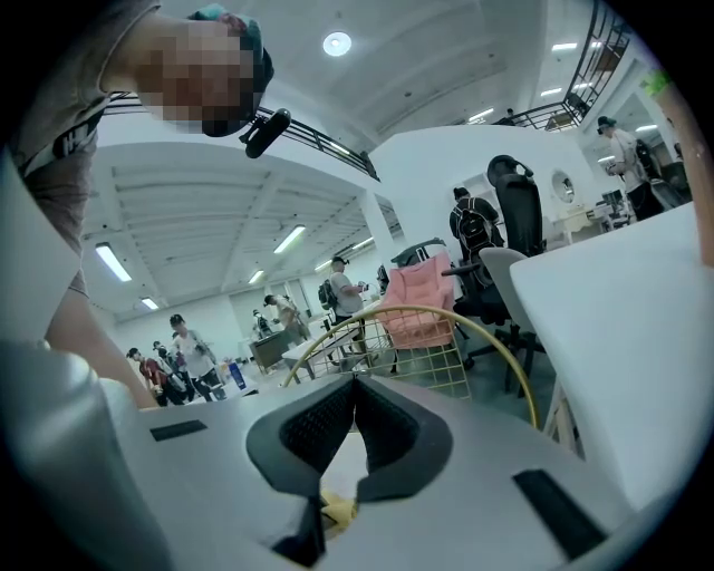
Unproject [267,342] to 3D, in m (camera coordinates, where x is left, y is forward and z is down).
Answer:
(2.088, 3.492, 1.250)

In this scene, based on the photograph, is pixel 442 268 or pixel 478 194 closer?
pixel 442 268

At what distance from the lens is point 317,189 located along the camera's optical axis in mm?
2510

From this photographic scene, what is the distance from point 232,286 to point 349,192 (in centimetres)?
473.0

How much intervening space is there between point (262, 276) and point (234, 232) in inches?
96.29

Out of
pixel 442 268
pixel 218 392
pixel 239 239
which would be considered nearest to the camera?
pixel 218 392

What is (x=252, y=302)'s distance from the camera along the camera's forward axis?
17.157ft

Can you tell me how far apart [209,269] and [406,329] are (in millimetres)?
4642

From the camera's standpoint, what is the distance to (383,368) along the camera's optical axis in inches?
59.33

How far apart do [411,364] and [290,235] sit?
3.001 meters

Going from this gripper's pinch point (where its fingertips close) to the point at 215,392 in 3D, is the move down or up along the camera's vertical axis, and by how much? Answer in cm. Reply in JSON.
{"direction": "down", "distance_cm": 55.6}

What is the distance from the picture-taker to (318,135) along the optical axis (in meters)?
2.355

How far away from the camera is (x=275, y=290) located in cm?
516.9

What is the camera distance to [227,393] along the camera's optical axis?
31.85 inches

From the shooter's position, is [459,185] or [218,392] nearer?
[218,392]

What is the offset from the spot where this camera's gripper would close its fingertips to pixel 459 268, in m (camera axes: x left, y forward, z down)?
(-0.543, 0.703, -0.162)

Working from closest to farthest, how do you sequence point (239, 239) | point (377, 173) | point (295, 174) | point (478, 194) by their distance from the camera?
point (295, 174) < point (478, 194) < point (239, 239) < point (377, 173)

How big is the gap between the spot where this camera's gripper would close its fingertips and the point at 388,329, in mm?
1224

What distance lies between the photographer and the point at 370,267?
5.774m

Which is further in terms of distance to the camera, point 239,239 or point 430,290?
point 239,239

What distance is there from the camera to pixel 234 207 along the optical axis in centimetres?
203.7

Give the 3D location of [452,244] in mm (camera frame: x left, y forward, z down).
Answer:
(-1701, 2746, -792)

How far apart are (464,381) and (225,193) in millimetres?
3189

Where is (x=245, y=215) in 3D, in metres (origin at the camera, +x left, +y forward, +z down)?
(1.842, 2.336, -1.200)

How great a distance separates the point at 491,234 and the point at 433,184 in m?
1.893

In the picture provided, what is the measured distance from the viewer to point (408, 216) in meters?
3.153

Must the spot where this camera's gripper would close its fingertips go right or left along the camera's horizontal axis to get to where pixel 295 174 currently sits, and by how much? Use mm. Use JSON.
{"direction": "left", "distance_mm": 749}
